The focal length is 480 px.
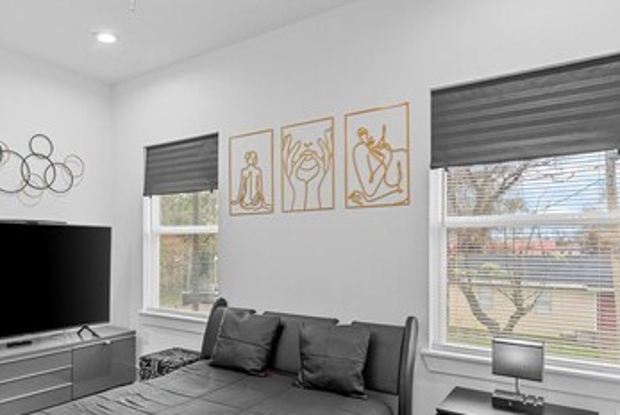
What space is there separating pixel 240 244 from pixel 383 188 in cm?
126

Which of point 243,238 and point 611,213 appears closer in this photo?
point 611,213

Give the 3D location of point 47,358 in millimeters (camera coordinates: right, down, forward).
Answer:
(-2067, 1185, 3442)

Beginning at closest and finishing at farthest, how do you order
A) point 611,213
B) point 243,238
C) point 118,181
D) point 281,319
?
point 611,213, point 281,319, point 243,238, point 118,181

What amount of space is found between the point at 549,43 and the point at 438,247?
1248mm

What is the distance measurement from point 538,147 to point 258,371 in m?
2.09

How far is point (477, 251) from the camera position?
3.06 meters

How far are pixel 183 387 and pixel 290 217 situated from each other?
1469mm

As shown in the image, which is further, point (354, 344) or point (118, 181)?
point (118, 181)

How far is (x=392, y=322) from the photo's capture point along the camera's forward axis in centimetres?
318

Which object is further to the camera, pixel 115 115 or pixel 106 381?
pixel 115 115

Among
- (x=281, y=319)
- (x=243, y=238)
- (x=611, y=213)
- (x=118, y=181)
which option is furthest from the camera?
(x=118, y=181)

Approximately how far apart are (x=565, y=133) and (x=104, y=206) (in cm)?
385

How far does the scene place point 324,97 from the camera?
3581mm

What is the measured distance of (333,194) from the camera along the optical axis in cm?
348

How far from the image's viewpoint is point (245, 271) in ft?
12.5

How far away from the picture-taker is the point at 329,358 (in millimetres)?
2845

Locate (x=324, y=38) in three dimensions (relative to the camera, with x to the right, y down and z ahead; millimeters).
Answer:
(65, -1189, 3611)

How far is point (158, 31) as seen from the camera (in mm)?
3725

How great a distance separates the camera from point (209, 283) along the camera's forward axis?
4.12m

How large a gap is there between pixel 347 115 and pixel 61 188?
105 inches

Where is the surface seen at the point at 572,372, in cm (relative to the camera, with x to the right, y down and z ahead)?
(134, 87, 268)

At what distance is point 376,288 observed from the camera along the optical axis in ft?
10.7
